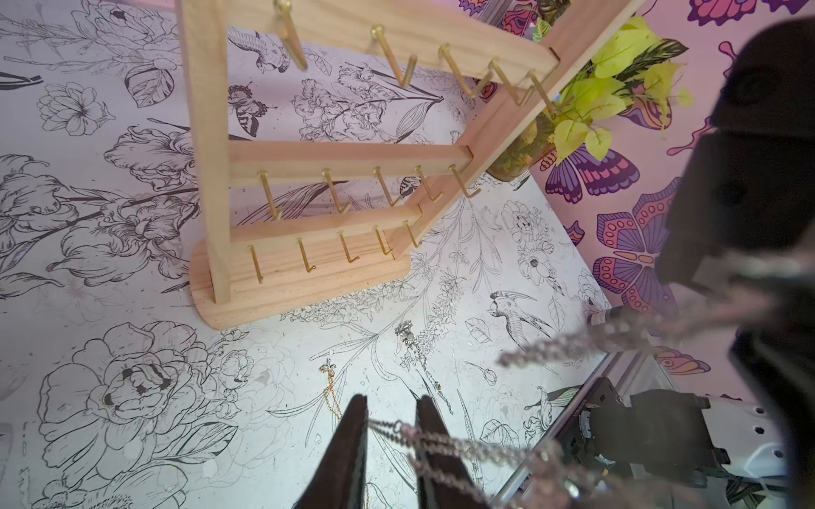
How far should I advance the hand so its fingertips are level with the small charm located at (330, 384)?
Around 14.6 centimeters to go.

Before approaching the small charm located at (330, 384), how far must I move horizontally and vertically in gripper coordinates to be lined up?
Shift 6.7 centimeters left and 16.5 centimeters down.

